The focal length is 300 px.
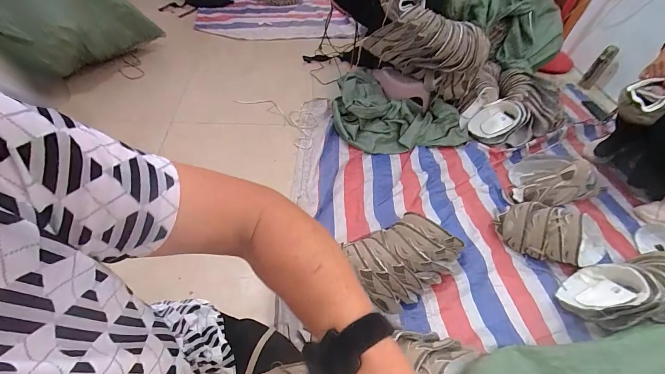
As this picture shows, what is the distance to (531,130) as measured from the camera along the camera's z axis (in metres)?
1.341

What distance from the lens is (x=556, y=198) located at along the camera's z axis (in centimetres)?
105.0

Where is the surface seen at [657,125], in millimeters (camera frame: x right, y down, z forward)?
(1156, -218, 1080)

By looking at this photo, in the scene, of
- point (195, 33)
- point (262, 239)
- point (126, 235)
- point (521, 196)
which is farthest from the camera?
point (195, 33)

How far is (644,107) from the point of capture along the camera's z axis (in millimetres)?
1011

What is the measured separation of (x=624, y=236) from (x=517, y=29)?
1040 mm

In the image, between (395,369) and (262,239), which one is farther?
(262,239)

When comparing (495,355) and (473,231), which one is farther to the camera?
(473,231)

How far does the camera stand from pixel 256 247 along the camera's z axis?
26.2cm

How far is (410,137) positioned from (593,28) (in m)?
1.577

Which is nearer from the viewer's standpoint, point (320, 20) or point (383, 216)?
point (383, 216)

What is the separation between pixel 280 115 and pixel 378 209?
2.158ft

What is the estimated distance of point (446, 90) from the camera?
1356 millimetres

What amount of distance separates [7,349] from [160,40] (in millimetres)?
1738

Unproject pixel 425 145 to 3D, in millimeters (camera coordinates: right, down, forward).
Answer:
(402, -180, 1318)

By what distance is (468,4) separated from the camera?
56.55 inches

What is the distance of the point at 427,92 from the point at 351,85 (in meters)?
0.345

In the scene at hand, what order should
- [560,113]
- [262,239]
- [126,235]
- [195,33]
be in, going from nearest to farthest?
[126,235] → [262,239] → [560,113] → [195,33]

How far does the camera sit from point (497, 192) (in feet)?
3.801

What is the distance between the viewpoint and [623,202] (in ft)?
3.972

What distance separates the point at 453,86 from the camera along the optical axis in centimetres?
134.8

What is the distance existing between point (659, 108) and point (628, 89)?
0.105 metres

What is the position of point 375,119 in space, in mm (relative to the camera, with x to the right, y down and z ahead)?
(182, -287, 1283)
